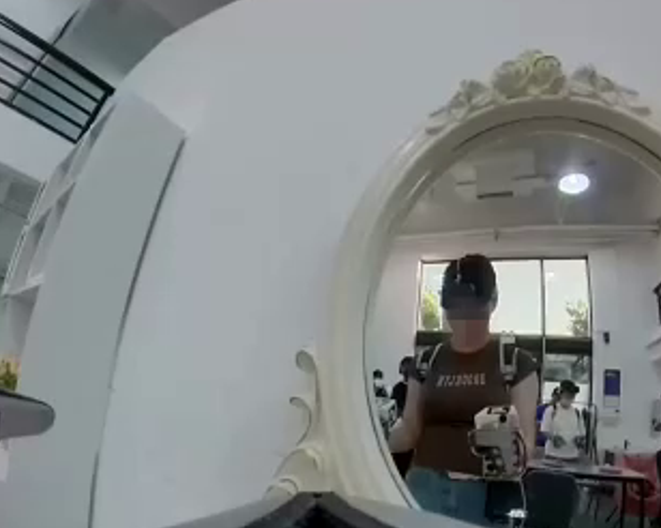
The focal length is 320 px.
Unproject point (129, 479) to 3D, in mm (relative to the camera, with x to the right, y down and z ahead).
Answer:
(-482, 491, 574)

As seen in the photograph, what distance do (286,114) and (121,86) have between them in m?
3.079

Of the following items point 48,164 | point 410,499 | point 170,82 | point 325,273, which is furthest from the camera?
point 48,164

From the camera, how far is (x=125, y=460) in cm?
60.6

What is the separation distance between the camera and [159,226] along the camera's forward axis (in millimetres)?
916

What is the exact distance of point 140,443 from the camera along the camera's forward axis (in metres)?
0.600

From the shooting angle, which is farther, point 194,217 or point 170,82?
point 170,82

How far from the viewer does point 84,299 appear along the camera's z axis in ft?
2.404

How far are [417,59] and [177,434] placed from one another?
917 millimetres

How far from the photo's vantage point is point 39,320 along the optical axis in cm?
62.2

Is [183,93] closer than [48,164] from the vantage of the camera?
Yes

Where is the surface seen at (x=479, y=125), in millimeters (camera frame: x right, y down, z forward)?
(212, -205, 446)

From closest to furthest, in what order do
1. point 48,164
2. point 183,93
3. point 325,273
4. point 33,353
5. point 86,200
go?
point 325,273 → point 33,353 → point 86,200 → point 183,93 → point 48,164

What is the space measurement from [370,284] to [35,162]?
10.560ft

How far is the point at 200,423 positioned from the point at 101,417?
0.438 m

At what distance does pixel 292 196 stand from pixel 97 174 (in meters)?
0.620

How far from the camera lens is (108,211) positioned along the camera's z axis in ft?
2.714

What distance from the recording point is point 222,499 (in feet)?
1.445

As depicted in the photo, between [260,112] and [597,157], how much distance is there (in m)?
0.776

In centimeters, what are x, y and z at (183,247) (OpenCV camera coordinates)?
(-37.2, -5.0, 78.8)

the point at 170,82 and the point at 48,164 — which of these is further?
the point at 48,164

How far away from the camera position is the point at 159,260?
83.5cm

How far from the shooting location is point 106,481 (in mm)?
616
